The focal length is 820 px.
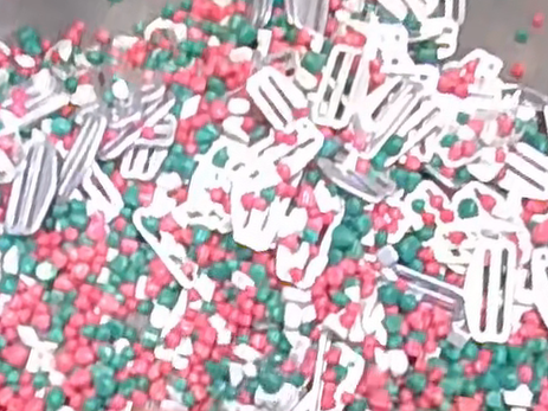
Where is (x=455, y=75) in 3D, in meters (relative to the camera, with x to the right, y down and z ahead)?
(0.114, -0.082, 0.522)

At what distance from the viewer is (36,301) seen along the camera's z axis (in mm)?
487

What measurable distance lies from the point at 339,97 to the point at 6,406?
0.26m

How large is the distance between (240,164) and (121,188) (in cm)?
7.9

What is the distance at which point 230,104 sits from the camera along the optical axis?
50.5 cm

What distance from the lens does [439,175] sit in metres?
0.49

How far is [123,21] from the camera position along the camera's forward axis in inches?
22.15

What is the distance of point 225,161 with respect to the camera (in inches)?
19.17

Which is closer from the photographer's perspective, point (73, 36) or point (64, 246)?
point (64, 246)

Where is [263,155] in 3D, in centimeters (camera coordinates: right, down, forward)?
(-0.6, -2.9, 48.2)

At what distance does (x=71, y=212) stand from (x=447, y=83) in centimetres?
24.6

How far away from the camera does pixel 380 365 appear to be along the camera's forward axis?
0.45m

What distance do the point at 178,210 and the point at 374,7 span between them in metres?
0.20

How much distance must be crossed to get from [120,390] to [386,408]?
0.491ft

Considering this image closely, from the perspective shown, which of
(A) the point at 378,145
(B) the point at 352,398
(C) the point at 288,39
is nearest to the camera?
(B) the point at 352,398

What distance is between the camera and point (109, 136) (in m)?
0.50

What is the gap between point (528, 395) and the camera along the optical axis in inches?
18.27

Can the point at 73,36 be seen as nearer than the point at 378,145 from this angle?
No

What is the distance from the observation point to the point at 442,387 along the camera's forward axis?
450mm

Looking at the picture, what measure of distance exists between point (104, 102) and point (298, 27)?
13.6cm

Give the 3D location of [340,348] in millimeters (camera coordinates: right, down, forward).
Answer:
(37, 80, 453)

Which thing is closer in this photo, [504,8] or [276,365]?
[276,365]

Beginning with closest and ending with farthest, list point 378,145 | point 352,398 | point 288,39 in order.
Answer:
point 352,398, point 378,145, point 288,39
